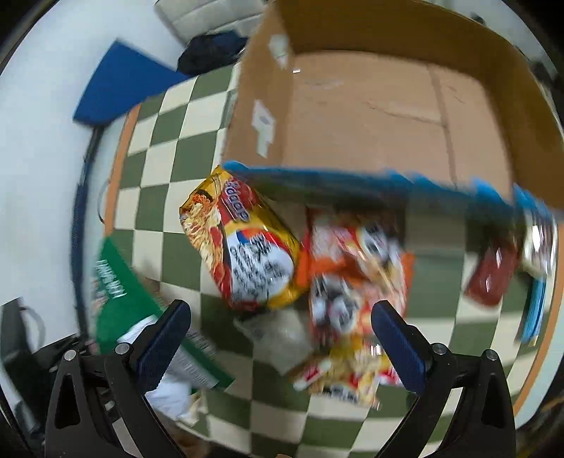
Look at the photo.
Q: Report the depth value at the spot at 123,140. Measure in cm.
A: About 30.5 cm.
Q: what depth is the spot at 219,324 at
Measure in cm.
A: About 21.9 cm.
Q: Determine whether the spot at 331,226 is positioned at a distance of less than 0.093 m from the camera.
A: No.
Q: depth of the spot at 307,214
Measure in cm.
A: About 20.1 cm.
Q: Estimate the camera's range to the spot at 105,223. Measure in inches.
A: About 11.8 in.
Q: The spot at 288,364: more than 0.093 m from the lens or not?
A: Yes.
